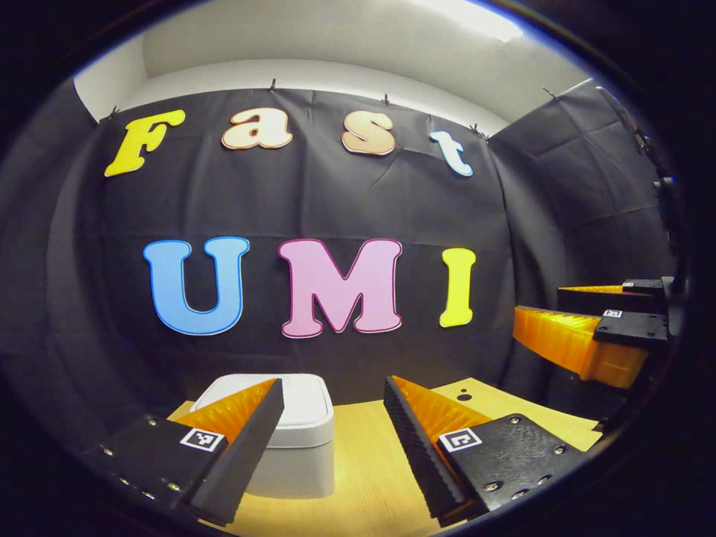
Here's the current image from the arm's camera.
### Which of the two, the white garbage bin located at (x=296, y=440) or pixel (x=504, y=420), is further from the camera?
white garbage bin located at (x=296, y=440)

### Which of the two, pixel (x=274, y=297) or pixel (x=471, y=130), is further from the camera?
pixel (x=471, y=130)

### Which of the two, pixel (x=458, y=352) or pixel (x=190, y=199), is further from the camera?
pixel (x=458, y=352)

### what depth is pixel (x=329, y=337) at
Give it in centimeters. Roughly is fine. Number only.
67

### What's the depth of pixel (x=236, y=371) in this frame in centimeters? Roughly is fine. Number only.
59

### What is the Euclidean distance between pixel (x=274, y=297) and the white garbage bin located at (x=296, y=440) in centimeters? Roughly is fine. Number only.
47

